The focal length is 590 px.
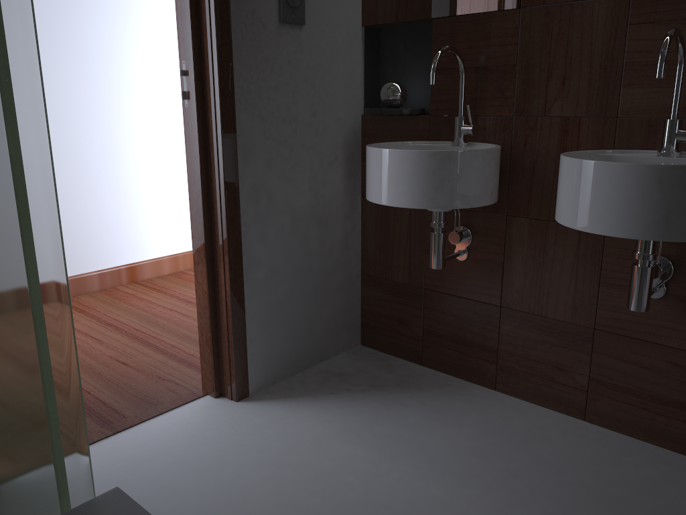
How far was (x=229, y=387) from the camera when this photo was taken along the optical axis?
2054mm

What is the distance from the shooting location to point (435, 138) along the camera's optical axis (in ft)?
6.84

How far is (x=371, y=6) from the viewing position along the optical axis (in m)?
2.16

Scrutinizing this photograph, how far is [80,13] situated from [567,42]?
2.40 m

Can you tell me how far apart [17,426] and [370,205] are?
5.63 feet

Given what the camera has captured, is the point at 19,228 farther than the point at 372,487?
No

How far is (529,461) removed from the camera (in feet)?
5.59

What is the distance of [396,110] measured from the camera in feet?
6.81

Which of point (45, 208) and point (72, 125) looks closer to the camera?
point (45, 208)

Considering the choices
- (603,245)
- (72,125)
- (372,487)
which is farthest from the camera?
(72,125)

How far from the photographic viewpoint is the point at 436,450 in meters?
1.76

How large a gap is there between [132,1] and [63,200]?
1.12 metres

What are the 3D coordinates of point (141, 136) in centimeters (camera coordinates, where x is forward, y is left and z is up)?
(332, 113, 68)

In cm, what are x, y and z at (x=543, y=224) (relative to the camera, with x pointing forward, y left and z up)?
(188, -63, 10)

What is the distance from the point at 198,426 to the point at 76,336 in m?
1.04

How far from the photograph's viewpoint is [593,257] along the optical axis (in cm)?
179

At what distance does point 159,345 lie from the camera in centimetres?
252

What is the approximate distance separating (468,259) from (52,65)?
225cm

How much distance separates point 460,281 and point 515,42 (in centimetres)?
81

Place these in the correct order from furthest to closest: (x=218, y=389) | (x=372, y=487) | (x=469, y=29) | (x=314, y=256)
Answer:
(x=314, y=256), (x=218, y=389), (x=469, y=29), (x=372, y=487)

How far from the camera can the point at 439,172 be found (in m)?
1.67

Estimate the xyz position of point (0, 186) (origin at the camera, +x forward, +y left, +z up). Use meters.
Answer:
(0.71, 0.41, 0.08)

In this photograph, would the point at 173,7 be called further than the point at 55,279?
Yes
